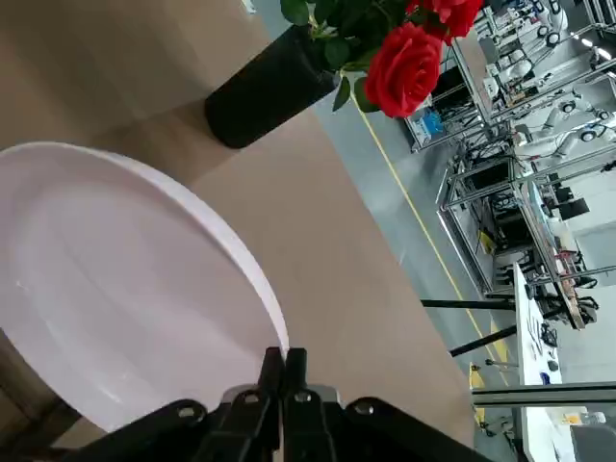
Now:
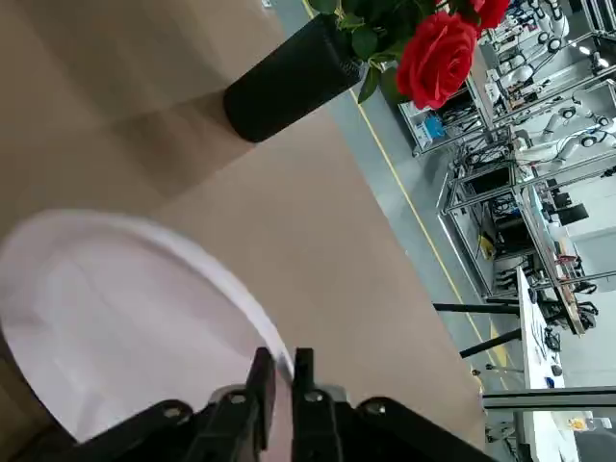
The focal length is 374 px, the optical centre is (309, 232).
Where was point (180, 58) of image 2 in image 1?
[161, 68]
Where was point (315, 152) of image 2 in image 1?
[299, 156]
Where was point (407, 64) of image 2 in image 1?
[374, 75]
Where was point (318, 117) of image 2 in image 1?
[303, 121]
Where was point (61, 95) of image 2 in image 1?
[39, 111]
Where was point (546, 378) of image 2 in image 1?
[541, 374]
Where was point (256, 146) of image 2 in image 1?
[238, 152]
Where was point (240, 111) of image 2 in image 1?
[220, 119]
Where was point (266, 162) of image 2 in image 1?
[248, 167]
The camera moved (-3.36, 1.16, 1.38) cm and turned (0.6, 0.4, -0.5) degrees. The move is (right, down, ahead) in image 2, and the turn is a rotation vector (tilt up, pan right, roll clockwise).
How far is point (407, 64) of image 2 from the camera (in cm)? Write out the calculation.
Match in image 1: (374, 75)
Lens distortion: small
Corrected for the turn = (374, 75) rotated by (-0.6, -0.4, 0.5) degrees = (372, 80)
Shift in x = 372 - 407 = -35 px
Pixels from centre = 372 - 309 = 63 px
Depth = (focal length * move right - pixels from centre * move ahead) / shift = (374 * (-3.36) - 63 * 1.38) / (-35) = (-1256.64 - 86.94) / (-35) = -1343.58 / (-35) = 38.4 cm
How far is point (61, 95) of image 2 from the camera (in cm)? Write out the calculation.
Match in image 1: (39, 111)
Lens distortion: small
Corrected for the turn = (39, 111) rotated by (-0.6, -0.4, 0.5) degrees = (37, 112)
Shift in x = 37 - 61 = -24 px
Pixels from centre = 37 - 309 = -272 px
Depth = (focal length * move right - pixels from centre * move ahead) / shift = (374 * (-3.36) - (-272) * 1.38) / (-24) = (-1256.64 - (-375.36)) / (-24) = -881.28 / (-24) = 36.7 cm
